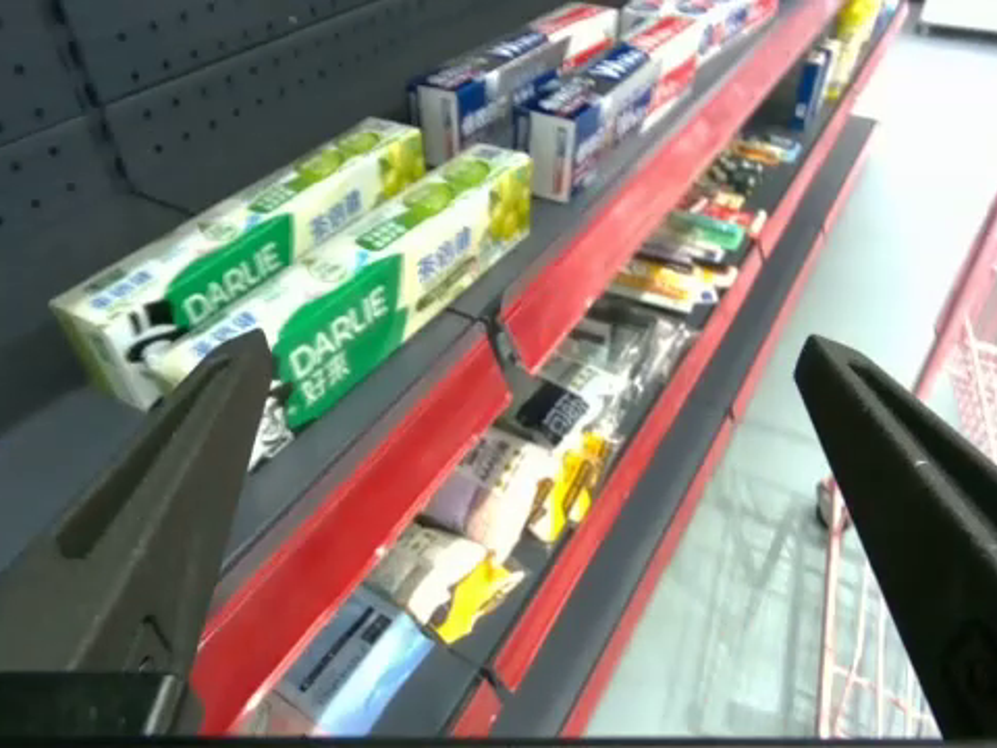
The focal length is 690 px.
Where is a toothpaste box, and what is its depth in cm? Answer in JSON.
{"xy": [148, 300], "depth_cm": 29.9}
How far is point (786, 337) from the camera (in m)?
1.722
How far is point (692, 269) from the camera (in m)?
1.053
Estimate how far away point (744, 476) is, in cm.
143.0
